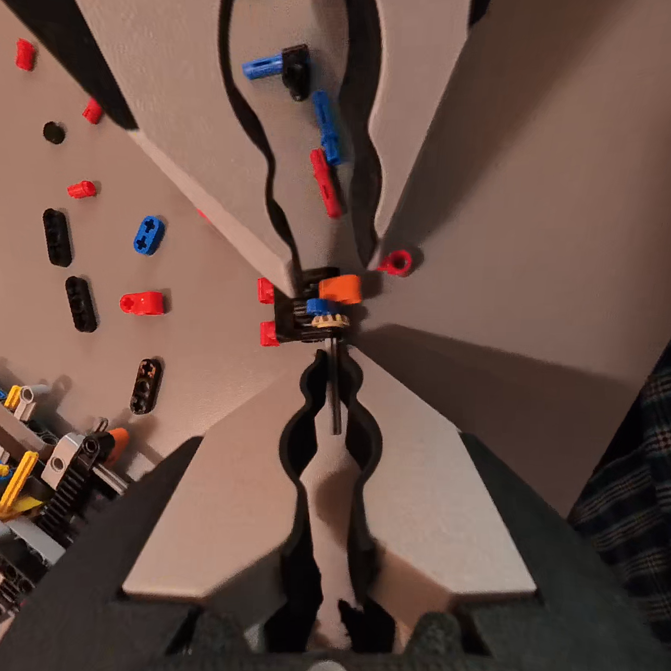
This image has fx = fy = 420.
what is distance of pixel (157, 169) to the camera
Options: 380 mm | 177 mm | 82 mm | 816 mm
177 mm
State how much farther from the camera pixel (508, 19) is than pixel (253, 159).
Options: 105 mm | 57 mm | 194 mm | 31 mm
57 mm
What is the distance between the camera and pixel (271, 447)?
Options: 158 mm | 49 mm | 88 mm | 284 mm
88 mm
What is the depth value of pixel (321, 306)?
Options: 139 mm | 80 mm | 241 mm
139 mm
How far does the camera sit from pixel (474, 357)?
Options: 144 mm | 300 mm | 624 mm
144 mm
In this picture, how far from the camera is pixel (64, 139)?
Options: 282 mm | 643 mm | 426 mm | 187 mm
187 mm
